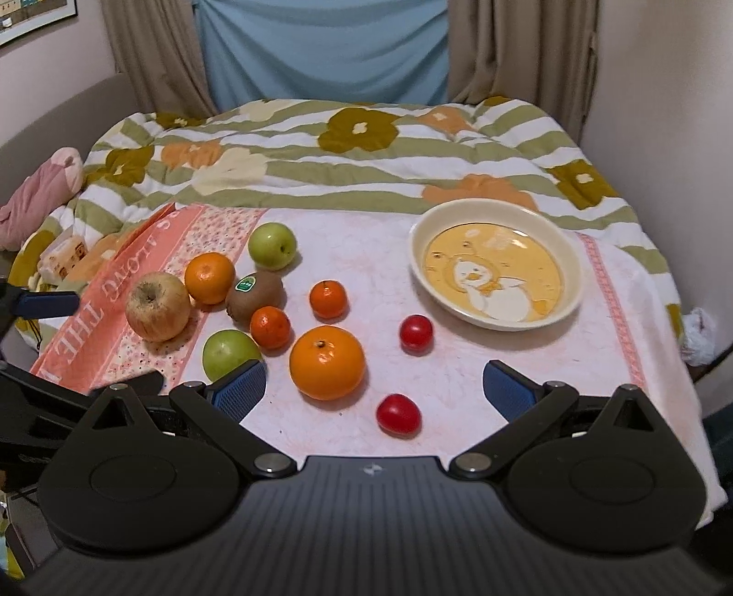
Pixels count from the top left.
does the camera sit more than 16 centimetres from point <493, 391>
No.
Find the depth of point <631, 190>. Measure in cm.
94.1 centimetres.
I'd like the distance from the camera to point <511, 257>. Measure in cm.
38.5 centimetres.
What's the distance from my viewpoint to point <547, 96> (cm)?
119.4 centimetres.
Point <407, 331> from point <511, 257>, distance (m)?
0.174 metres.
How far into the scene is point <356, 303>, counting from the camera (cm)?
35.3 centimetres.
